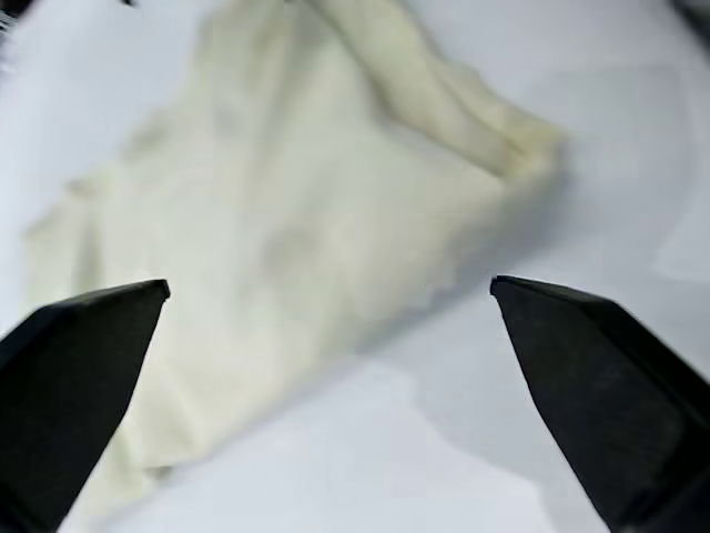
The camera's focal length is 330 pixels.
the surface at <44, 325> to the surface at <560, 353> dist: 99 mm.
the surface at <62, 443> → the surface at <88, 348> length: 18 mm.
distance from camera to the surface at <526, 321>: 83 mm.
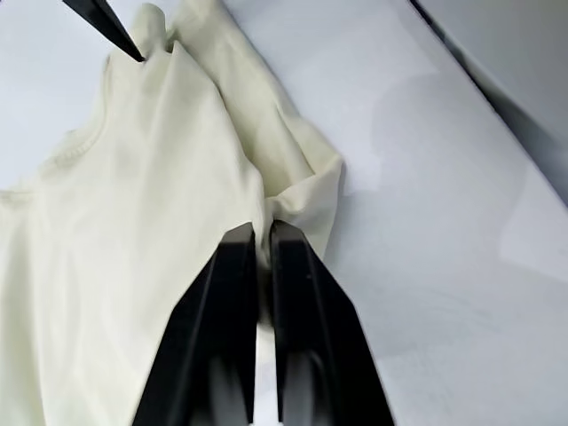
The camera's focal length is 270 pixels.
the cloth at <152, 177> to the surface at <412, 106> dist: 137 mm.
the surface at <455, 126> → the surface at <19, 237> length: 302 mm.
distance from camera to the cloth at <152, 177>: 155 mm.
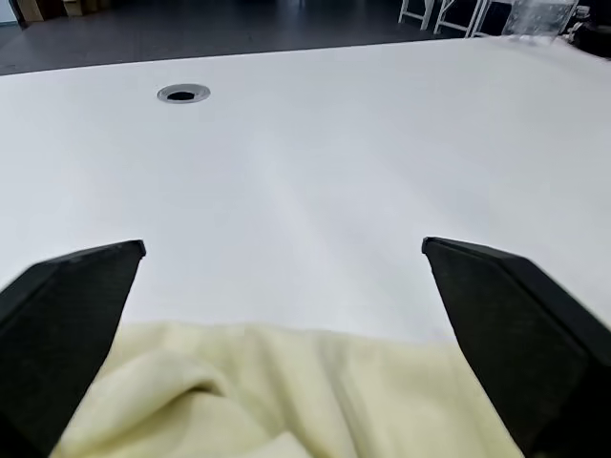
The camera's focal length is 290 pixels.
the surface at <535, 55> to the surface at <519, 163> dist: 401 mm.
the surface at <249, 293> → the surface at <77, 316> length: 100 mm.
distance from camera to the surface at <519, 163>: 288 mm.
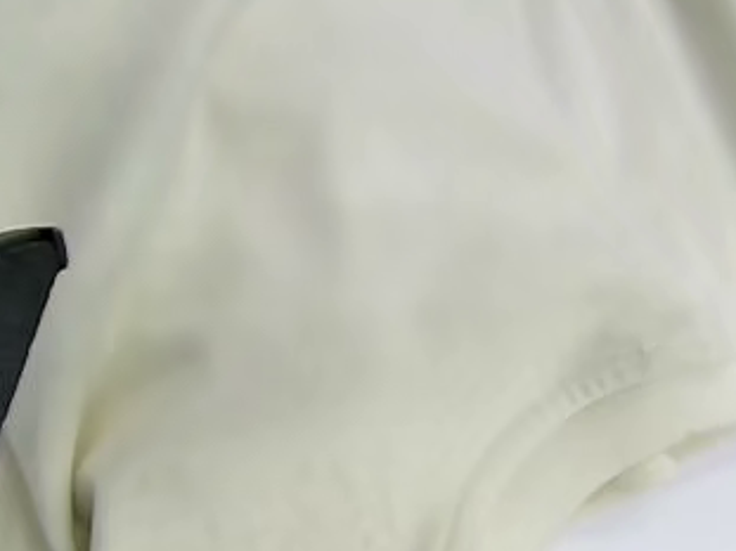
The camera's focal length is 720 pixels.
the cloth at <370, 140> to the surface at <668, 490> dist: 114 mm.
the surface at <278, 3> → the surface at <633, 410> length: 131 mm.
distance from camera to the cloth at <370, 140>: 168 mm.
